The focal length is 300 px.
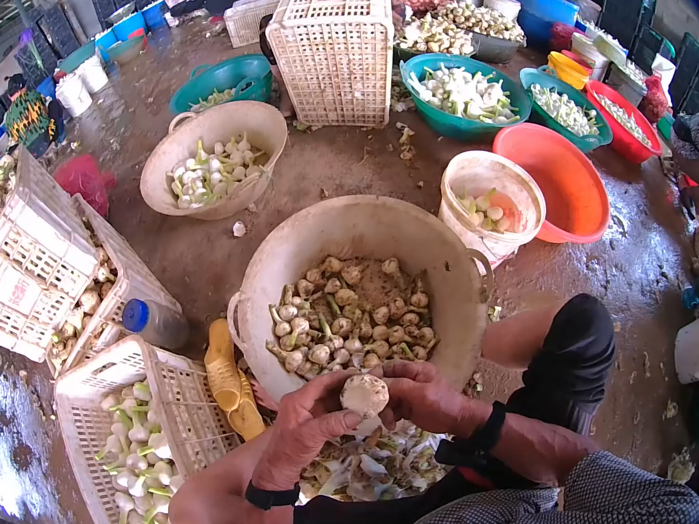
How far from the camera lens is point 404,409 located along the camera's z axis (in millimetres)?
345

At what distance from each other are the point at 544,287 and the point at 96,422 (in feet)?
4.443

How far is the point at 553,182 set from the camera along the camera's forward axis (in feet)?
2.973

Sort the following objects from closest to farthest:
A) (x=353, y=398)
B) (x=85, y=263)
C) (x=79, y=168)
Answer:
(x=353, y=398) → (x=85, y=263) → (x=79, y=168)

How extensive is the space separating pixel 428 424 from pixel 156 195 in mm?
990

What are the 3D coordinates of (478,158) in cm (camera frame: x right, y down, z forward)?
(34.5, -27.4, 69.3)

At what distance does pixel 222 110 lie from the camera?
38.07 inches

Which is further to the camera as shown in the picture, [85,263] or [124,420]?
[124,420]

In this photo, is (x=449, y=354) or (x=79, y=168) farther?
(x=79, y=168)

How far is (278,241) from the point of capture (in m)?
0.687

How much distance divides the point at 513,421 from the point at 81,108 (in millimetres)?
3646

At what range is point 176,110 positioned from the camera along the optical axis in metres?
1.099

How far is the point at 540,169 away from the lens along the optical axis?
913 mm

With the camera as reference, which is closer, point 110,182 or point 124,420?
point 124,420

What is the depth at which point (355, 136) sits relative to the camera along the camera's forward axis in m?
1.067

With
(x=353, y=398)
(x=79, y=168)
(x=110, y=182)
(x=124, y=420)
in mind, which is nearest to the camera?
(x=353, y=398)

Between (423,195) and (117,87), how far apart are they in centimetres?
318.0

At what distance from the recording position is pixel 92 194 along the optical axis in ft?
2.377

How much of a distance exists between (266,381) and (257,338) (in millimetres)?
98

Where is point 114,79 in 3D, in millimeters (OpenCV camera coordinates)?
(-2679, -2180, 2074)

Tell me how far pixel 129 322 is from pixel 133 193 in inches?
32.96

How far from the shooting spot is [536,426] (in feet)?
0.885

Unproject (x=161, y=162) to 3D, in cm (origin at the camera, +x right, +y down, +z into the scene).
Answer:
(-70.4, -38.5, 90.0)
